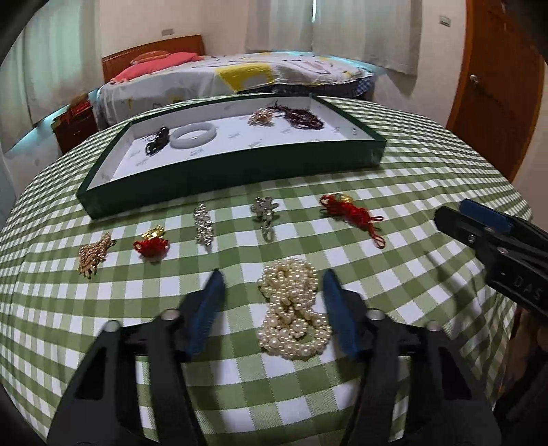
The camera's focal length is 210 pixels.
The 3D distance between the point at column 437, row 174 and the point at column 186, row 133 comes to 37.6 cm.
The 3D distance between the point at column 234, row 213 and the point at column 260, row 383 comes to 12.4 cm.
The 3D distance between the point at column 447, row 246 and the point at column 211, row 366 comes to 20.3 cm.
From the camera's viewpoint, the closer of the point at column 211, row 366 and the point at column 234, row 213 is the point at column 211, row 366.
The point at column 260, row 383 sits 8.4 cm from the camera.
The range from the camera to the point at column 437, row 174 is 22.8 cm.
